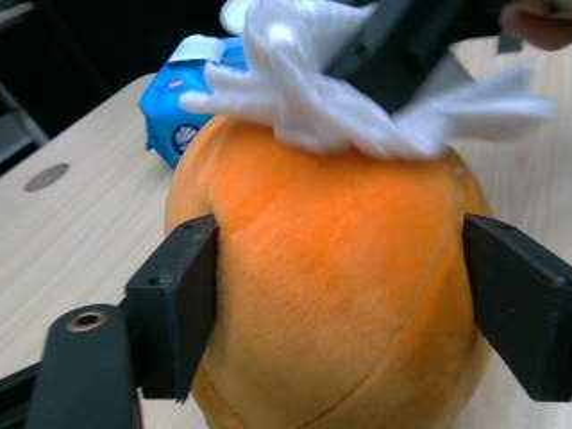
Q1. Tell me the distance from the camera to pixel (90, 47).
A1. 135.4 cm

Q2. Would you say pixel (567, 286) is behind pixel (388, 336), depth-wise, from the camera's view? (Y/N)
A2. N

Q3. Give the depth of the orange plush ball at pixel (331, 276) relative to the camera.
A3. 9.0 cm

Q4. Estimate the distance that separates pixel (408, 354) and the orange plush ball at pixel (331, 276).
A4. 2.6 cm

Q5. Which lies at a shorter distance from the camera: pixel (424, 197) or pixel (563, 42)?
A5. pixel (424, 197)

Q6. Estimate the distance between the camera and pixel (479, 347).
A6. 8.8 cm

Q7. how far is pixel (567, 286) from pixel (424, 197) in real life
A7. 4.0 cm

Q8. Work out how far pixel (408, 354) is from the camera's viewpoint.
A8. 9.0 cm

